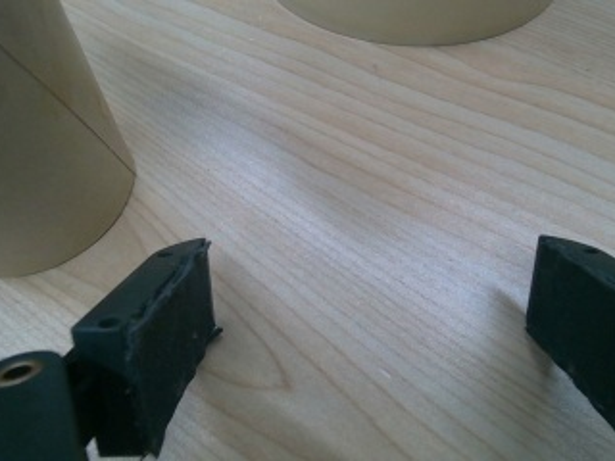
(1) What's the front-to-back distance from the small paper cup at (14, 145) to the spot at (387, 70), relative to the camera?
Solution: 6.3 centimeters
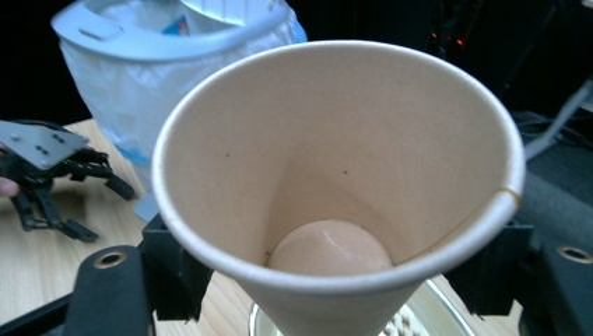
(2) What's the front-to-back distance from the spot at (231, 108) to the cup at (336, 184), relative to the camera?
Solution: 4.8 centimeters
